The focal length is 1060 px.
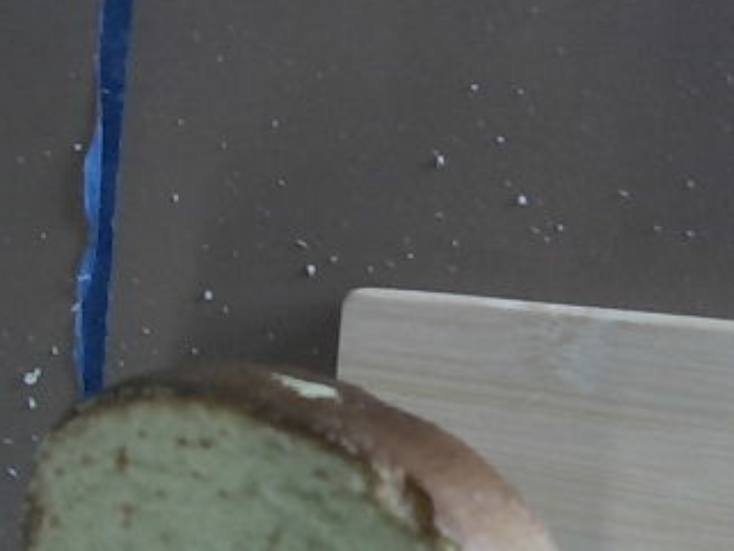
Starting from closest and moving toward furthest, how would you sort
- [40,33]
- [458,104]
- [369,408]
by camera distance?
1. [369,408]
2. [458,104]
3. [40,33]

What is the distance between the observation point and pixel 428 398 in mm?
225

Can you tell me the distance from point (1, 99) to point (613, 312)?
0.597 feet

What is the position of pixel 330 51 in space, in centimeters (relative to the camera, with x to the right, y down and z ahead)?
(-0.9, -5.4, 25.4)

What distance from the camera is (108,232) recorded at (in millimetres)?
280

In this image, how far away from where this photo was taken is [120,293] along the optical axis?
27.9 cm

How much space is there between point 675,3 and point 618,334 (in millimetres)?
71

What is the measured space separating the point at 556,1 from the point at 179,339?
12.4 cm

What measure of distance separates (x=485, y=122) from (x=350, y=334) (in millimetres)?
57

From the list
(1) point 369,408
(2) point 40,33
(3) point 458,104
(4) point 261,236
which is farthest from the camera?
(2) point 40,33

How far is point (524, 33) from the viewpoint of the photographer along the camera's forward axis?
235 millimetres

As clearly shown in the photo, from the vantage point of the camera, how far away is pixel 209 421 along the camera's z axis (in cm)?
15.0

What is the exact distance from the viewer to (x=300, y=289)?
25.7 centimetres

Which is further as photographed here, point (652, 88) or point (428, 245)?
point (428, 245)

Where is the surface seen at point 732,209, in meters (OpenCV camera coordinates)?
(0.075, -0.014, 0.217)

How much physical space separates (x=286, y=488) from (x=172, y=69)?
15.6 centimetres

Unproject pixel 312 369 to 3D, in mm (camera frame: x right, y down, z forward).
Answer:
(-13, 23, 256)

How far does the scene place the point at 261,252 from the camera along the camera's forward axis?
26.1cm

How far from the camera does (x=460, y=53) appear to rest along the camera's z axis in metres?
0.241

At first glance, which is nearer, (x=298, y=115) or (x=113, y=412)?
(x=113, y=412)

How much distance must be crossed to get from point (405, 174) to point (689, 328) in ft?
0.248

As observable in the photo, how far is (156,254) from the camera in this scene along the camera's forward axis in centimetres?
27.4
